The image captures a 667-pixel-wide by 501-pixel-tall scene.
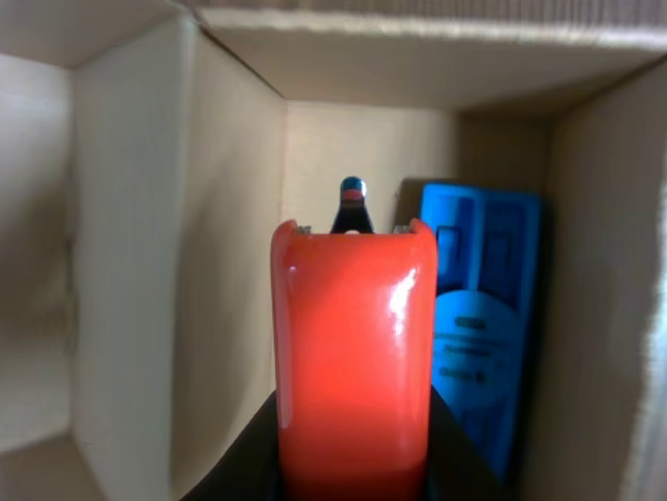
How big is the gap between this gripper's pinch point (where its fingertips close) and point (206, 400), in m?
0.08

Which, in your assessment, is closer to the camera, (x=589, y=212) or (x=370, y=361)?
(x=370, y=361)

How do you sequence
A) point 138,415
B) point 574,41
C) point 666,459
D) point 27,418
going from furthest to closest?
point 27,418
point 666,459
point 138,415
point 574,41

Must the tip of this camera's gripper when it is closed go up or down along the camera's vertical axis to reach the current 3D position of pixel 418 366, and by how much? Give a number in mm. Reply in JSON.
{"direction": "up", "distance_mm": 17}

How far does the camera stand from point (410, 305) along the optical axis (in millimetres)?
64

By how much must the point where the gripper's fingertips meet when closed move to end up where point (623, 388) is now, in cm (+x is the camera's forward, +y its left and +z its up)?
(3.5, -8.4, -0.7)

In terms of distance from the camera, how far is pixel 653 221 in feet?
0.40

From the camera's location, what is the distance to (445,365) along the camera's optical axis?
0.20 meters

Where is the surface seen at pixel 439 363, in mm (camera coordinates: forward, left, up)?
(198, -47, -50)

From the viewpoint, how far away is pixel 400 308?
0.210 ft

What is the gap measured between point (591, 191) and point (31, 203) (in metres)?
0.26

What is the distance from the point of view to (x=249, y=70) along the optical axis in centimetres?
17.0

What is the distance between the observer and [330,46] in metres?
0.14

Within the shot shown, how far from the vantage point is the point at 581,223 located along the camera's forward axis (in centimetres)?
16.8

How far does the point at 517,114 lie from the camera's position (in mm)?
202

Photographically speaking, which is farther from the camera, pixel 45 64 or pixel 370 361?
pixel 45 64

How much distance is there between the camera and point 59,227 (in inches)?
9.40

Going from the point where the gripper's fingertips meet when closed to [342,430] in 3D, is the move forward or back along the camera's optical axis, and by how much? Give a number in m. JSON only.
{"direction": "back", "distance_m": 0.028}

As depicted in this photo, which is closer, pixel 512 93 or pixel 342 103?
pixel 512 93

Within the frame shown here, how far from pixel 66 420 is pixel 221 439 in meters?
0.13

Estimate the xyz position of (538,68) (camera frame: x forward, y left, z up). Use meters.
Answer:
(0.138, -0.064, 0.056)

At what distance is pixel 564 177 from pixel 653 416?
0.430 feet

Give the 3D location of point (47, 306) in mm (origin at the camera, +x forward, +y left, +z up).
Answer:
(237, 148, -29)

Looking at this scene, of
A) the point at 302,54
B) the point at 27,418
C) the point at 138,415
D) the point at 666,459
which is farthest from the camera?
the point at 27,418

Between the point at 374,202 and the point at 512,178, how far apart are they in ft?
0.22

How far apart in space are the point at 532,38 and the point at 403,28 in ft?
0.11

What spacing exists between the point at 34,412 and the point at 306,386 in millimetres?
239
